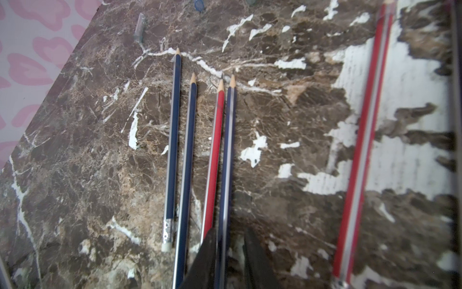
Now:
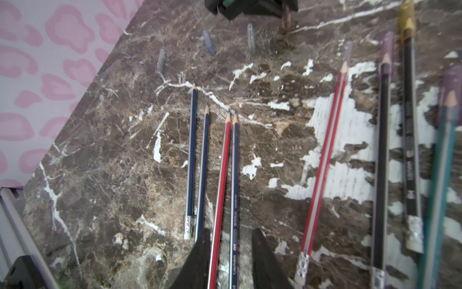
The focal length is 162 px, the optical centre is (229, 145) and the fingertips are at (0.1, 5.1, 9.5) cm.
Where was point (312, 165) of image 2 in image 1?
[343, 142]
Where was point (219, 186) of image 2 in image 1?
[208, 177]
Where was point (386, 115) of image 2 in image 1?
out of view
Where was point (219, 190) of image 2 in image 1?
[208, 183]
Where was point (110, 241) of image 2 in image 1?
[75, 250]
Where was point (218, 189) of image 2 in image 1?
[208, 181]
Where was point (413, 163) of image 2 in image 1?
out of view
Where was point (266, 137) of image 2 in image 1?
[273, 108]
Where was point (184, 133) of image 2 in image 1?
[165, 111]
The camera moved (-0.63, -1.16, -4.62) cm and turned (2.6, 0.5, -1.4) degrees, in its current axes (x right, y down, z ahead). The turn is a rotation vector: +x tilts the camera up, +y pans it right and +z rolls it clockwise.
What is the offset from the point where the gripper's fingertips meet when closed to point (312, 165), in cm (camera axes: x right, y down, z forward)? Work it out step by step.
In image 1: (343, 142)
Lens distortion: small
Without the rotation = (343, 142) rotated by (-2.6, -0.5, 1.4) degrees = (341, 152)
Shift in x = 341 − 312 = 29 px
Pixels from centre = 341 − 229 = 112 px
Depth = (focal length × move right − pixels from centre × move ahead) ÷ shift = (162 × (-0.63) − 112 × (-4.62)) ÷ 29 = (-102.06 − (-517.44)) ÷ 29 = 415.38 ÷ 29 = 14.3 cm
Right of the camera ≈ 7.3 cm
Down from the camera ≈ 1.6 cm
Offset = (right, down, depth) − fingertips = (7.3, 1.6, 14.3) − (0.1, 5.1, 9.5) = (7.2, -3.5, 4.8) cm
Between the fingers? no
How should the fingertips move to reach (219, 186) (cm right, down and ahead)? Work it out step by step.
In image 1: (208, 177)
Lens distortion: small
Without the rotation = (208, 177) rotated by (-2.6, -0.5, 1.4) degrees = (205, 184)
Shift in x = 205 − 219 = -14 px
Pixels from centre = 205 − 229 = -24 px
Depth = (focal length × move right − pixels from centre × move ahead) ÷ shift = (162 × (-0.63) − (-24) × (-4.62)) ÷ (-14) = (-102.06 − 110.88) ÷ (-14) = -212.94 ÷ (-14) = 15.2 cm
Right of the camera ≈ -0.9 cm
Down from the camera ≈ 3.6 cm
Offset = (right, down, depth) − fingertips = (-0.9, 3.6, 15.2) − (0.1, 5.1, 9.5) = (-1.0, -1.5, 5.7) cm
Between the fingers? no
